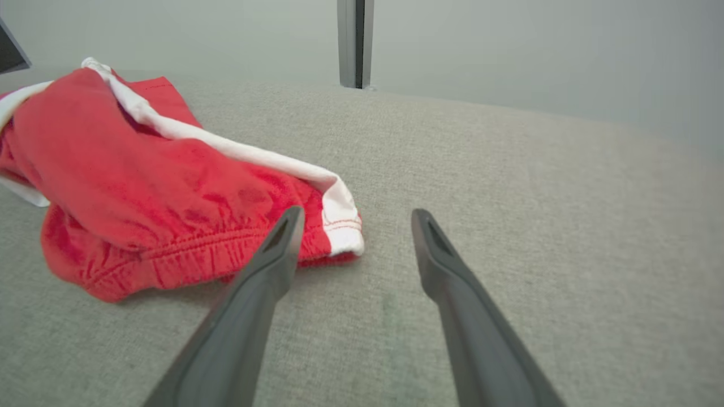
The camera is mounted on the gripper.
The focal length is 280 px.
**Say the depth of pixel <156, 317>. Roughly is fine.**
5 in.

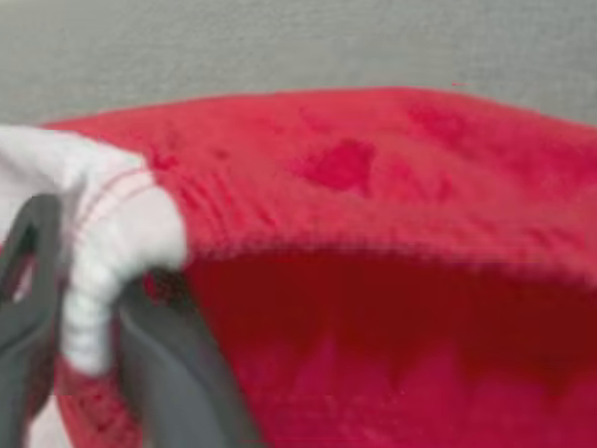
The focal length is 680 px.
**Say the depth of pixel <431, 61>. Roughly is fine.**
9 in.

